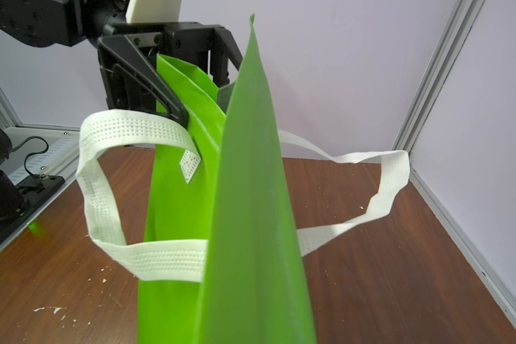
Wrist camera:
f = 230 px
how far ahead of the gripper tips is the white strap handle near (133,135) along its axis 2.4 inches
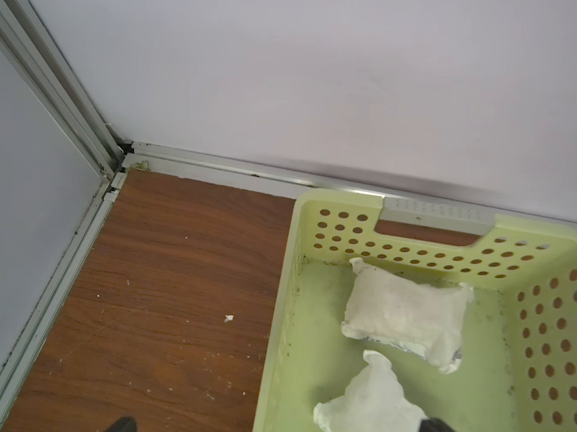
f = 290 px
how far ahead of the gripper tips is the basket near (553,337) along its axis 4.2 inches
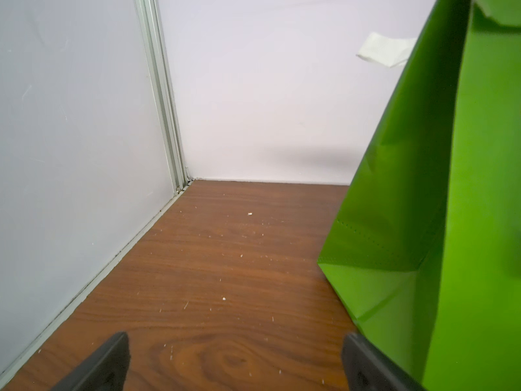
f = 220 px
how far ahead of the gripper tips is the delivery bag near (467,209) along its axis 1.3 inches
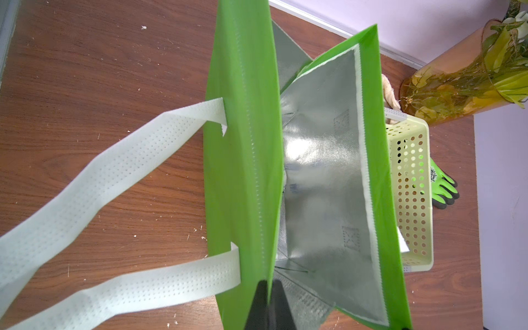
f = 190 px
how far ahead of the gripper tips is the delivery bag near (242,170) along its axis 1.4 inches
